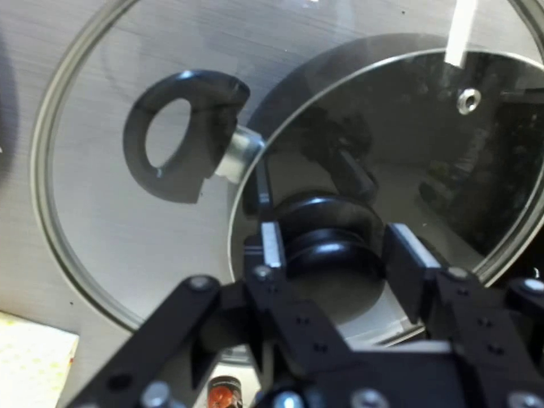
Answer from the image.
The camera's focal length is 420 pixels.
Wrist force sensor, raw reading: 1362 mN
depth from camera for the point at [17, 91]

310 mm.

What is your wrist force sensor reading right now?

1362 mN.

Which is closer: the point at [24, 362], the knob at [334, 264]?

The knob at [334, 264].

What distance separates the point at [55, 295] from the knob at [334, 264]?

347 mm.

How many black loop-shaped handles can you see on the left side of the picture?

Just one.

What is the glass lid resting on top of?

A black pot.

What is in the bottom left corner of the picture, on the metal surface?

It's a flat, pale yellow and white piece of something, perhaps a cloth or sponge.

Which of the point at [160, 373] and the point at [55, 295] is at the front, depth-wise?

The point at [160, 373].

